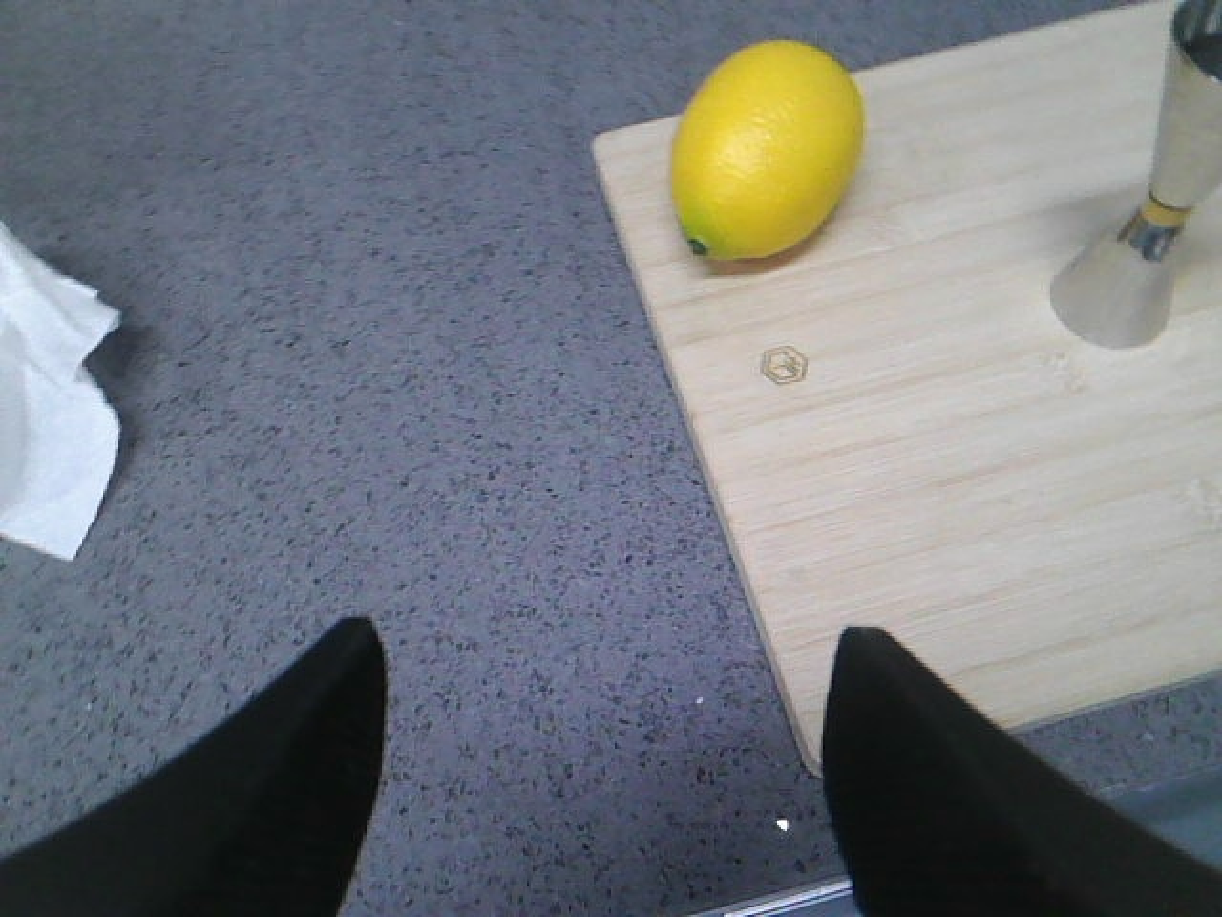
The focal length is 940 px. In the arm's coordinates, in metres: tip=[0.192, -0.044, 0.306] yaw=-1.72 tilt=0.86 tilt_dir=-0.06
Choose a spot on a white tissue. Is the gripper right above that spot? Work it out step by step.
White tissue: at (58, 419)
Spot straight below the gripper: (647, 837)
Gap right in the image ≈ -0.229 m
Gap up in the image ≈ 0.145 m
Image right, in the arm's axes = (cos(yaw), sin(yaw)) = (cos(-1.72), sin(-1.72)) = (-0.149, -0.989)
Image up, in the arm's axes = (-sin(yaw), cos(yaw)) = (0.989, -0.149)
Move = gap right × image right + gap up × image up = -0.229 × (-0.149, -0.989) + 0.145 × (0.989, -0.149) = (0.178, 0.205) m
Target = tip + move = (0.192, -0.044) + (0.178, 0.205) = (0.370, 0.161) m
Length of the move = √(0.178² + 0.205²) = 0.271 m
Lined up (within 0.02 m)? 0.271 ≥ 0.02, so no
